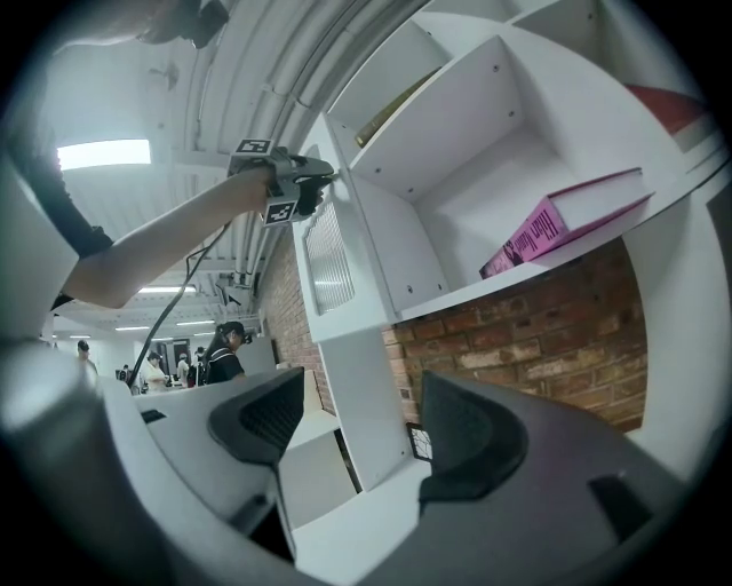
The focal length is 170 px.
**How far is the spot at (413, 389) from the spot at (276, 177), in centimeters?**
~74.4 centimetres

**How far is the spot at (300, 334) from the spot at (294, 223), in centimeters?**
~113.6 centimetres

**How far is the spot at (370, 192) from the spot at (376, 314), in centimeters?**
~26.2 centimetres

